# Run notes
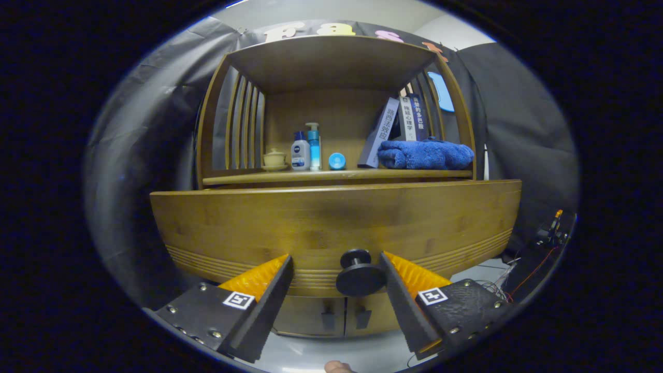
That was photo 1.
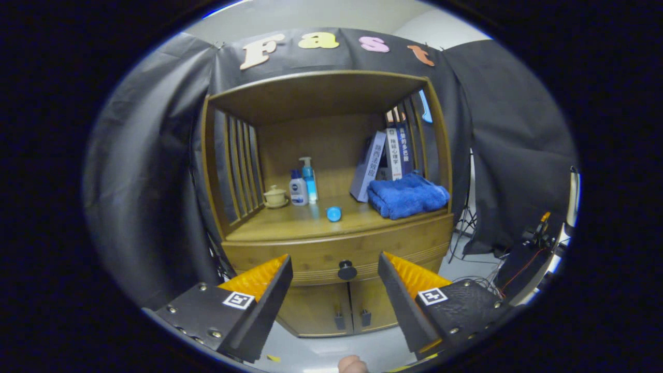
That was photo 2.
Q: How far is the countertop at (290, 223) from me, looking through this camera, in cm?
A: 40.5
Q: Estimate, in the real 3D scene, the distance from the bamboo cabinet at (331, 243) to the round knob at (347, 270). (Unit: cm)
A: 6.9
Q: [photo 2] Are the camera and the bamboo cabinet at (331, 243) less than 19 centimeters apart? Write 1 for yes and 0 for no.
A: 0
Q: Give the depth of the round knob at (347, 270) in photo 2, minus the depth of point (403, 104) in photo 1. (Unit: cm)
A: -10.9
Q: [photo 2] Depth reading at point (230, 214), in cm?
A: 69.3
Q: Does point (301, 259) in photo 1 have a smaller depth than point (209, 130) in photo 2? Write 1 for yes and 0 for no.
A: 1
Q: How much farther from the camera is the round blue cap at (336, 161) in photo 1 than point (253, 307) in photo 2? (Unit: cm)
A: 24.4
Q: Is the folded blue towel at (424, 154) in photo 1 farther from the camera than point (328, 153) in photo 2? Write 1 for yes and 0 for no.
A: 0
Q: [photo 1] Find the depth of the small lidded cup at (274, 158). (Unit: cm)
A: 49.0
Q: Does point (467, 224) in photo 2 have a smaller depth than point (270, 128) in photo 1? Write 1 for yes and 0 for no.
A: 0
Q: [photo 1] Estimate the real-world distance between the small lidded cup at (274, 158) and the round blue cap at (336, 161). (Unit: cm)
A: 27.1
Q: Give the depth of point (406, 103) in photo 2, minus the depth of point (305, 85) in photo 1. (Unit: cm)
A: -6.6
